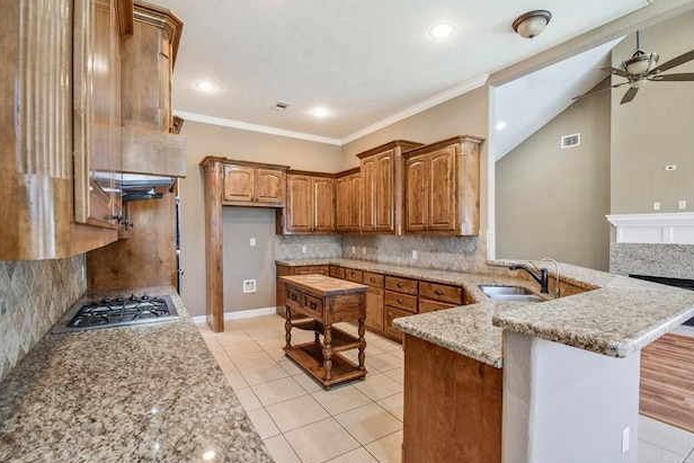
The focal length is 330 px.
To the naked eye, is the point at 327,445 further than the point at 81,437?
Yes

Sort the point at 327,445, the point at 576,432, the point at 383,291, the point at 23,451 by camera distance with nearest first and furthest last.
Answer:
1. the point at 23,451
2. the point at 576,432
3. the point at 327,445
4. the point at 383,291

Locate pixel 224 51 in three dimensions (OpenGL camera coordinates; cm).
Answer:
(-114, 168, -310)

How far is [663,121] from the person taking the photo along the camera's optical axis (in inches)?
195

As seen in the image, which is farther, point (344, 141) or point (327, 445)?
point (344, 141)

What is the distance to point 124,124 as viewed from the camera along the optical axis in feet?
4.57

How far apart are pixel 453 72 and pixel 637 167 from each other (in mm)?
3937

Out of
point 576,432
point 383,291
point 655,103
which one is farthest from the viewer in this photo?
point 655,103

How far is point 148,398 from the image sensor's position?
951 millimetres

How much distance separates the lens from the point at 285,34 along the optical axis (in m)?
2.83

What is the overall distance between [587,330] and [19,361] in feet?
5.92

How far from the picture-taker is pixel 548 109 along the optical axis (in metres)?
6.38

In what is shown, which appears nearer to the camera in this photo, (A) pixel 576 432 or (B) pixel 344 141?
(A) pixel 576 432

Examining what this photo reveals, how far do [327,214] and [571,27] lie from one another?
3.86m

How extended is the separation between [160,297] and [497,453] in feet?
7.03

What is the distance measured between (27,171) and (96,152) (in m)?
0.24

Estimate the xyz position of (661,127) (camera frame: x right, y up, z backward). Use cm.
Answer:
(475, 156, -497)

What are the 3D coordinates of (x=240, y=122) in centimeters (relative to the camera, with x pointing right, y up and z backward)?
(-165, 169, -514)

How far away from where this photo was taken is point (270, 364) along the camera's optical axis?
343cm

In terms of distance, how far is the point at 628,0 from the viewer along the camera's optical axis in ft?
8.11

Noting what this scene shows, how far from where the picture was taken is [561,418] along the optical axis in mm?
1195

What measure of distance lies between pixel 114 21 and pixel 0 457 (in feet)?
3.88

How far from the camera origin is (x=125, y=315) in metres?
1.81
